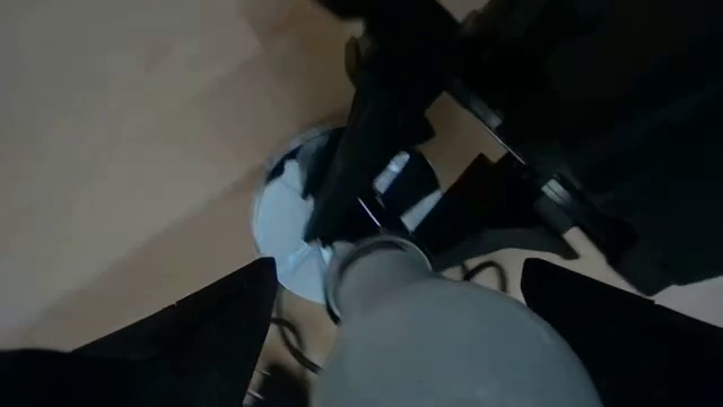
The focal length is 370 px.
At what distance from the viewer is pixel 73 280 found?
0.629 feet

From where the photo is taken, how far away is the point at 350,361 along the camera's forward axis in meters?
0.06

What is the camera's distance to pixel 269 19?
0.17 m

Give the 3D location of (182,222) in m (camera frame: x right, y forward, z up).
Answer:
(-0.094, 0.191, -0.009)

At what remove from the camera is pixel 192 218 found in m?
0.19

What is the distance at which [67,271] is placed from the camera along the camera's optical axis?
0.19m

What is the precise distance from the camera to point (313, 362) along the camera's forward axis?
0.760 feet

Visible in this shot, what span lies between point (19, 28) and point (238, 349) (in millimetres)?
174

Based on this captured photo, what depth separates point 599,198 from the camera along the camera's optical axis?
0.06m

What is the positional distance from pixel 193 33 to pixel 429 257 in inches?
5.62

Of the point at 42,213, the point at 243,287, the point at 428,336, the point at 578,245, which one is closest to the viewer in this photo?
the point at 428,336

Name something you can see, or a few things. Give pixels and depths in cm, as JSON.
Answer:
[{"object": "bulb", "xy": [452, 339], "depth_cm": 6.0}]

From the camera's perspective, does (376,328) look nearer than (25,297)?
Yes

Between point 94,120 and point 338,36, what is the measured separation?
0.395 feet

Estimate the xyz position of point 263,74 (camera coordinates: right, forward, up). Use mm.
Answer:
(-47, 174, 62)

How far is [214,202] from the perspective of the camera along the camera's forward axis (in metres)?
0.19

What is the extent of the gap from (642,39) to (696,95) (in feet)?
0.06

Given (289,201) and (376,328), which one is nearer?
(376,328)
